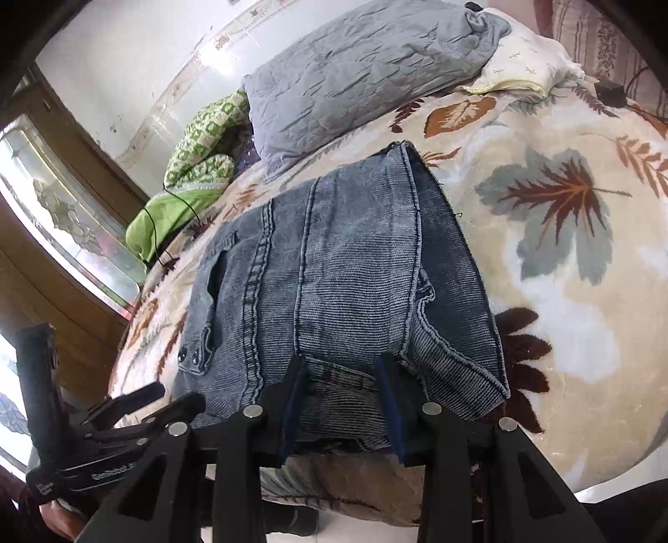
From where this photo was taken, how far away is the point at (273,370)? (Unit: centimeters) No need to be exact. Roughly 13 cm.
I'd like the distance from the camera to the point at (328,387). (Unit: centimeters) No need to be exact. The point at (328,387) sits about 11 cm away.
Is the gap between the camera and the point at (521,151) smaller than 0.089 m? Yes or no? no
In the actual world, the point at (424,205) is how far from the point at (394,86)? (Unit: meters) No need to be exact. 0.40 m
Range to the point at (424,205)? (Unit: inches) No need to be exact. Somewhere near 5 in.
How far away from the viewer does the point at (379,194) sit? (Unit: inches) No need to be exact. It's about 6 in away.
